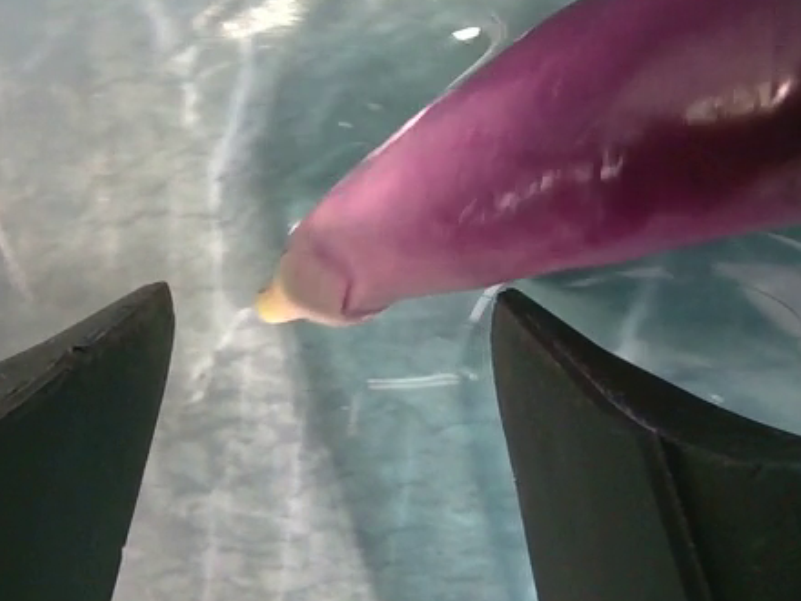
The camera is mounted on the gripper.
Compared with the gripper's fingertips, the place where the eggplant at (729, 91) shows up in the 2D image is higher.
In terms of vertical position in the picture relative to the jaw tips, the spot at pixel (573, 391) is further down.
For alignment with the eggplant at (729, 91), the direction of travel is right.
